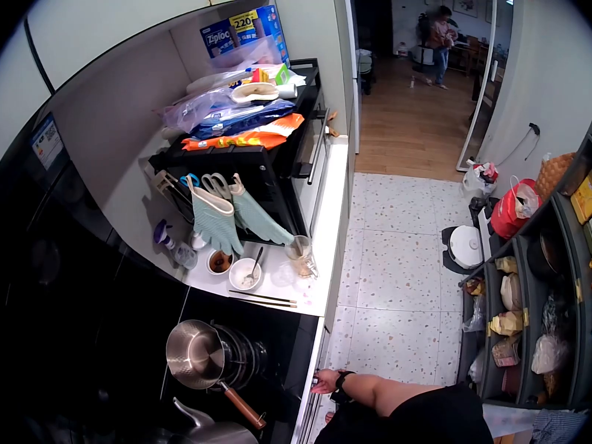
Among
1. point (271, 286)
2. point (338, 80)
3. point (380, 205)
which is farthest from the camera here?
point (380, 205)

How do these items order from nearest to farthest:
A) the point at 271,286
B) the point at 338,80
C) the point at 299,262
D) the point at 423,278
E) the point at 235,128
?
1. the point at 235,128
2. the point at 299,262
3. the point at 271,286
4. the point at 338,80
5. the point at 423,278

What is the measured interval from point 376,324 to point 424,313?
368 millimetres

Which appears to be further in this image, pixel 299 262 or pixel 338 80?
pixel 338 80

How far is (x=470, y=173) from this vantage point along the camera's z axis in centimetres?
152.7

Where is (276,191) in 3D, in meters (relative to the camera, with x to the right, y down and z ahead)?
(-0.044, -0.071, 0.518)

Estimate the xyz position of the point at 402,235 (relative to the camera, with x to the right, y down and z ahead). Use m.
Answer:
(0.837, 0.111, 1.661)

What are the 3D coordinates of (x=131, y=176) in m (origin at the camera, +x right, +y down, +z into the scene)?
(-0.543, -0.149, 0.596)

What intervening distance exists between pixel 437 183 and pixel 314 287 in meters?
1.84

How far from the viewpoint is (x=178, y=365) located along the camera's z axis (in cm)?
52.3

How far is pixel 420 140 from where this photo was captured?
7.598 ft

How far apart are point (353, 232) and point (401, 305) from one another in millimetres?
683

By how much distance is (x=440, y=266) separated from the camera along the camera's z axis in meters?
1.47

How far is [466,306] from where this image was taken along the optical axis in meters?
1.19

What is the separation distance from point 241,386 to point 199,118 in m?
0.77

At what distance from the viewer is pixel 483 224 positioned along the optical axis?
4.127 ft

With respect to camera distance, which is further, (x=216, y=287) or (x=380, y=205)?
(x=380, y=205)

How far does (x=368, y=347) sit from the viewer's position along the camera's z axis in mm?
1294

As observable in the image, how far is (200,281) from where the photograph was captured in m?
0.83

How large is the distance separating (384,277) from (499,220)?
90.7cm

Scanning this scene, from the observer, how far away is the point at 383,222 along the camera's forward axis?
1.78 meters

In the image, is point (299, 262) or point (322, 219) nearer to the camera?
point (299, 262)

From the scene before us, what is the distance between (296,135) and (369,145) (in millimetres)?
2086
